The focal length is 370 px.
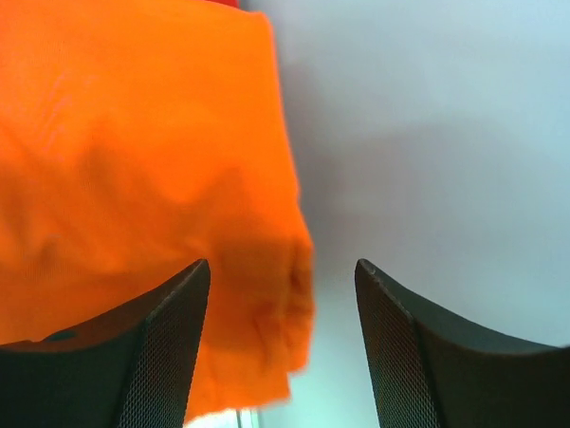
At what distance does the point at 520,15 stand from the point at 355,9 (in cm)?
9.1

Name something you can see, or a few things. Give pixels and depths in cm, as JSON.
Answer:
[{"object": "orange-red shirt", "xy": [123, 168], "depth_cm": 16.3}]

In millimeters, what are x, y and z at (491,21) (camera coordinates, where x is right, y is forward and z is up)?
(83, 149, 77)

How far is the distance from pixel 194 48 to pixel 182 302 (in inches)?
5.10

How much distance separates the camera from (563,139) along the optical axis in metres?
0.133

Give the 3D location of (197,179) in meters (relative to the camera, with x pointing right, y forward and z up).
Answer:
(-0.041, 0.176, 0.016)

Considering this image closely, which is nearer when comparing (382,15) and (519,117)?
(519,117)

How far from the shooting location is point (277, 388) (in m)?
0.192

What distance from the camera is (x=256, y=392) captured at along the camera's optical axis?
0.620 feet

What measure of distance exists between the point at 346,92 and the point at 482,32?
0.261 ft

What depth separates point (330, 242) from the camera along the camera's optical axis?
0.242 metres

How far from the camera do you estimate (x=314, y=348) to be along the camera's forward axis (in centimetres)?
26.5

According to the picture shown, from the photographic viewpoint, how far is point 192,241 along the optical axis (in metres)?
0.178

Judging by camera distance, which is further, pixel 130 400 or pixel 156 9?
pixel 156 9

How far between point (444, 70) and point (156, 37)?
134mm

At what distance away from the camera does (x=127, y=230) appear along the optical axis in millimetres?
167

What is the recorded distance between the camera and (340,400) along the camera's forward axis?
24.9 centimetres
